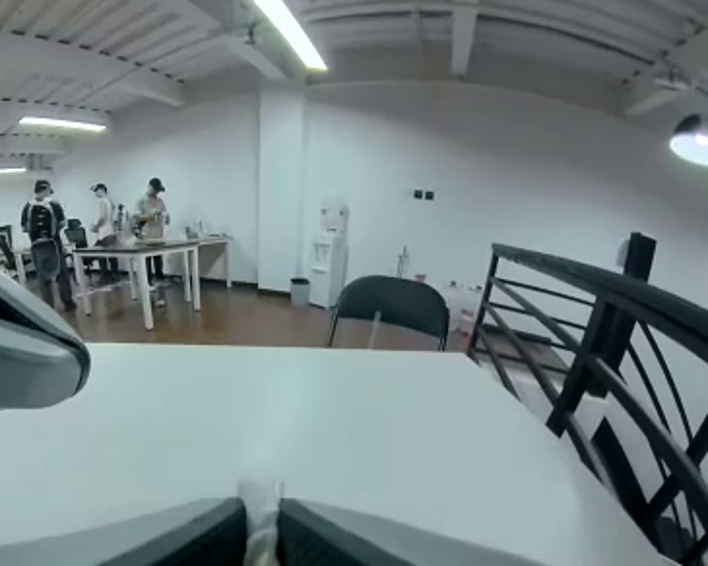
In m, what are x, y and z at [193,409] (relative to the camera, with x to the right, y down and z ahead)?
(-0.188, 0.148, 0.291)

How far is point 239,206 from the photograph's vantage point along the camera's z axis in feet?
12.418

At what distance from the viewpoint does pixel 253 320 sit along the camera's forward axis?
9.694 feet

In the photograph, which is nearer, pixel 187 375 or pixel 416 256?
pixel 187 375

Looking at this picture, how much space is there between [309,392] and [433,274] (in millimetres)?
3354

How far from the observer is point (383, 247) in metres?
3.643

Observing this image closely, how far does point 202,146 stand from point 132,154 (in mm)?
1391

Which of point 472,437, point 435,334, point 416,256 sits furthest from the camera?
point 416,256

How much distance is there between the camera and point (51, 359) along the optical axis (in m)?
0.072

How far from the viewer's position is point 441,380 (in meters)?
0.477

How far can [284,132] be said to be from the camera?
11.291 feet

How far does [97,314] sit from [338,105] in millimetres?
3712

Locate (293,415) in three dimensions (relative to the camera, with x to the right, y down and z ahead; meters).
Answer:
(-0.067, 0.157, 0.322)

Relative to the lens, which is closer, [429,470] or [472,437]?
[429,470]

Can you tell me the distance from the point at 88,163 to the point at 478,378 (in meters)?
6.477

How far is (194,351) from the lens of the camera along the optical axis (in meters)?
0.435

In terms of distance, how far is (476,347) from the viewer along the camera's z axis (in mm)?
2336

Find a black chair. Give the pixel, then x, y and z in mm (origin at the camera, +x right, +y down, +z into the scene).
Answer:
[396, 311], at (174, 110, 1232)
